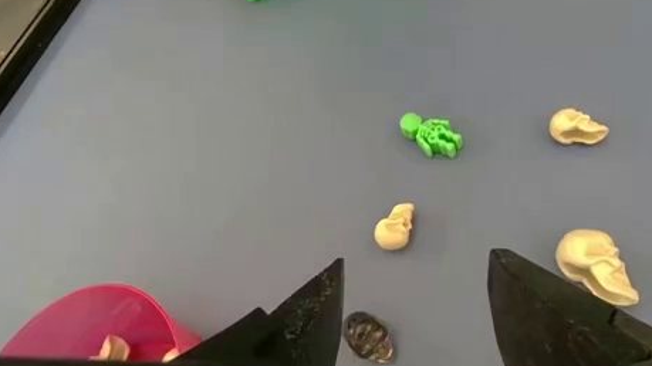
Query: In this picture, how far from the camera is the surface at (416,344)? Give it in centimetres.
Result: 19.4 cm
Query: So how far is the surface at (602,39) from the surface at (416,344)? Give it in centimetres.
Result: 18.3 cm
Query: Does the surface at (90,21) lie farther from the camera than the surface at (554,355)? Reply YES or NO.
Result: YES
Query: Compared with the surface at (522,192), is the surface at (408,102) closer to the camera? Reply YES or NO.
Result: NO
